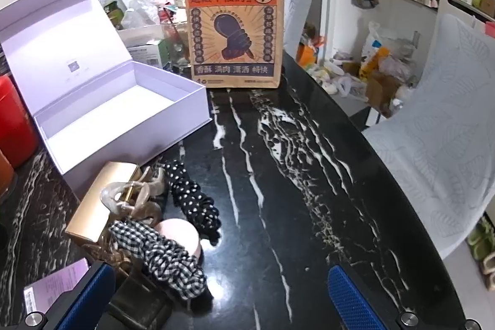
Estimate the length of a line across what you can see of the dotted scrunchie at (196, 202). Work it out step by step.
Physical size ≈ 3.0 cm
Edge pixels: (181, 211), (204, 193)
Apparent size = √((204 - 181)² + (211 - 193)²) = 29 px
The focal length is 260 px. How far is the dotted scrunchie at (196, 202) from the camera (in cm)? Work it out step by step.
Depth = focal length · physical size / apparent size = 260 · 3.0 / 29 = 26.9 cm
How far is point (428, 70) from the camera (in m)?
0.551
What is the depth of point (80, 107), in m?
0.416
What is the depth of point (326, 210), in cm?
26.3
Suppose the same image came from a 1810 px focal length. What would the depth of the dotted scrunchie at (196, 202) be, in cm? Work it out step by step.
Depth = focal length · physical size / apparent size = 1810 · 3.0 / 29 = 187.2 cm
